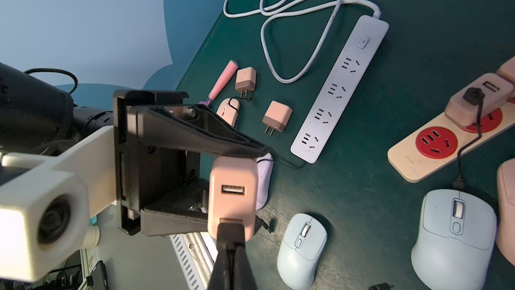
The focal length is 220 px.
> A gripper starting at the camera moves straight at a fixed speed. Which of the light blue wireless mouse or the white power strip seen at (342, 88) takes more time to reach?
the white power strip
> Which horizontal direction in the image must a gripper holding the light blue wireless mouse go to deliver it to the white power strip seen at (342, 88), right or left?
left
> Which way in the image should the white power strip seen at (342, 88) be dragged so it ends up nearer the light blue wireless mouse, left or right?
right
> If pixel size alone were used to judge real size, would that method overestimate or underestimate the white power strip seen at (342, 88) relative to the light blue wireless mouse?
underestimate
